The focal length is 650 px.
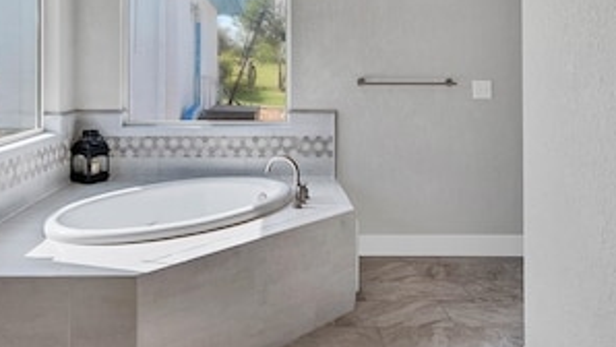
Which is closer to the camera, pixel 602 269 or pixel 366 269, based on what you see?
pixel 602 269

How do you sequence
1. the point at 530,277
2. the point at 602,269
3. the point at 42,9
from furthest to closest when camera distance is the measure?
1. the point at 42,9
2. the point at 530,277
3. the point at 602,269

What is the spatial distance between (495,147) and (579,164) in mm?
2203

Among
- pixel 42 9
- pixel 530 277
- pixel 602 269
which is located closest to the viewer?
pixel 602 269

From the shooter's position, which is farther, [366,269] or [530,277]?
[366,269]

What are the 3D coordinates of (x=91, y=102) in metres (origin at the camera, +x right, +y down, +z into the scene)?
(-1.31, -0.43, 3.85)

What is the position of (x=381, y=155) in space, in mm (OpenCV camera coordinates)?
(436, -117, 4006)

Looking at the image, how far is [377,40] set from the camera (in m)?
3.91

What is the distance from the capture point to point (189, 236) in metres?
2.55

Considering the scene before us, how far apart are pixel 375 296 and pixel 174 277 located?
56.3 inches

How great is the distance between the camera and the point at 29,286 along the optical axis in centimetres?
209

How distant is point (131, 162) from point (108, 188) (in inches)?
13.8

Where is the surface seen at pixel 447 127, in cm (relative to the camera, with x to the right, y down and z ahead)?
(84, -29, 401)

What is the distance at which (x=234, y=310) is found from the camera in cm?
248

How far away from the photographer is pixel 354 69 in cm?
392

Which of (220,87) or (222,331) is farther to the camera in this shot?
(220,87)

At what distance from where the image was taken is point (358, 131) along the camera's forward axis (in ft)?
13.0

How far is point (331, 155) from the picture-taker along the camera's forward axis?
394 cm

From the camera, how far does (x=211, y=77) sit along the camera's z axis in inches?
156

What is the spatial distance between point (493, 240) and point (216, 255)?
225 centimetres

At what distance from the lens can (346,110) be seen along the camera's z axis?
3952 millimetres

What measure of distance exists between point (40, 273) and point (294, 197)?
4.53ft

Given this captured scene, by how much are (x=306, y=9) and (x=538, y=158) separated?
2.07m
